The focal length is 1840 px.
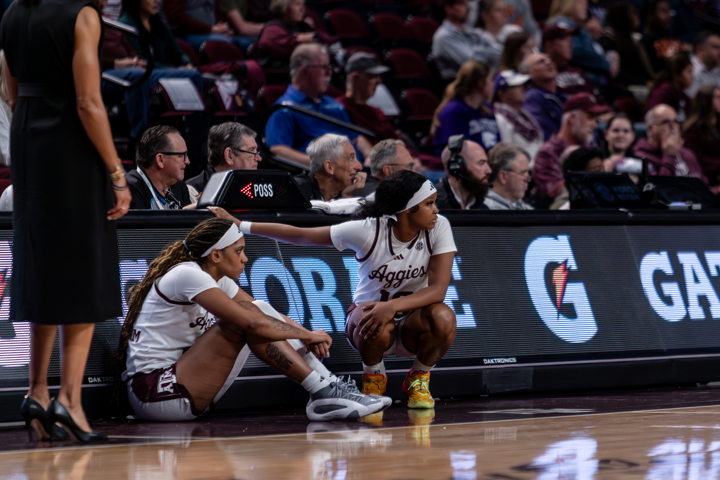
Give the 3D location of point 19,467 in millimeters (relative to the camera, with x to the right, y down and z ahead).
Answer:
(-1190, 796, 6414)

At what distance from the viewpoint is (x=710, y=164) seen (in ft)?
67.1

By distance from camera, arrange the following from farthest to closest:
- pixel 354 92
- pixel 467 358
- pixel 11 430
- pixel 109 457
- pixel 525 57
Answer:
pixel 525 57
pixel 354 92
pixel 467 358
pixel 11 430
pixel 109 457

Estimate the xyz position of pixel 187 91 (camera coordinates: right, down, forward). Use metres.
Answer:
(-1.39, -1.19, 14.77)

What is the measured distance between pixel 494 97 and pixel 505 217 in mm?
8256

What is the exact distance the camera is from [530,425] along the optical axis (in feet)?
27.0

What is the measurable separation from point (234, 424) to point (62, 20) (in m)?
2.37

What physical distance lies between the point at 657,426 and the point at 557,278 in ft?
11.1

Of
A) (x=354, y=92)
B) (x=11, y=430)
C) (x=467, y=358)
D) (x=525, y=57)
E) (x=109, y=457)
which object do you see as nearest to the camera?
(x=109, y=457)

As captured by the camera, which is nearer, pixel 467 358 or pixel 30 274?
pixel 30 274

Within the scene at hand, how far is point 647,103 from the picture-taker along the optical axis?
23531mm

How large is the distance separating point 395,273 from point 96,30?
2.98 m

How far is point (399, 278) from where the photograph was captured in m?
9.88

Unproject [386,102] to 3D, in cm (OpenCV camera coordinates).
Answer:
(28, -147, 1972)

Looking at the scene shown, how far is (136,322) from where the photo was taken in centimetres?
912

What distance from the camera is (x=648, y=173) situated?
1387 centimetres

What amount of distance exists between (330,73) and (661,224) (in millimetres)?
4992

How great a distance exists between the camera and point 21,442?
25.1 ft

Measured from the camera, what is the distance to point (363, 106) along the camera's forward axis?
56.3 feet

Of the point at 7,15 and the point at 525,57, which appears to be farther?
the point at 525,57

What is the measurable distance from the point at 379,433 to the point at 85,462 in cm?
168

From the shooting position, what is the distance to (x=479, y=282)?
11.0 metres

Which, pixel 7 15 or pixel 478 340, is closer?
pixel 7 15
